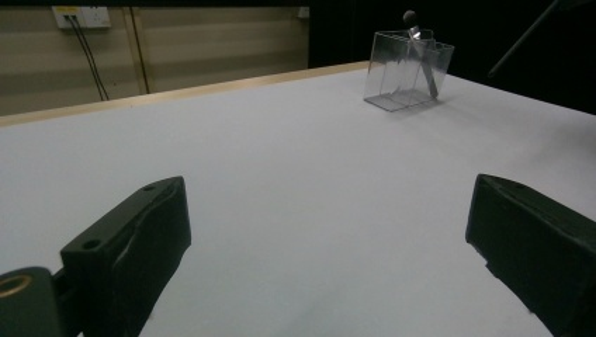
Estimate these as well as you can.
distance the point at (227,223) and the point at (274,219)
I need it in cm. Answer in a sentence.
Between the point at (227,223) and the point at (274,219), the distance is 3.7 centimeters.

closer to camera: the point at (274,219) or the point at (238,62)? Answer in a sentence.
In this photo, of the point at (274,219) and the point at (238,62), the one closer to the camera is the point at (274,219).

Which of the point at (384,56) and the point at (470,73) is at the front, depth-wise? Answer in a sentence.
Depth-wise, of the point at (384,56) and the point at (470,73), the nearer is the point at (384,56).

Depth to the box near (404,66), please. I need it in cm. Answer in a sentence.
The estimated depth of the box near (404,66) from the camera is 41.5 centimeters.

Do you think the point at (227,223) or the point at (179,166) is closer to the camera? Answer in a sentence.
Looking at the point at (227,223) and the point at (179,166), what sits nearer the lens is the point at (227,223).

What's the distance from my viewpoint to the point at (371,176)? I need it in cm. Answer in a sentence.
The point at (371,176) has a depth from the camera of 30.7 centimeters.

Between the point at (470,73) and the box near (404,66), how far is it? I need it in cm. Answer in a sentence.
The box near (404,66) and the point at (470,73) are 65.6 centimeters apart.

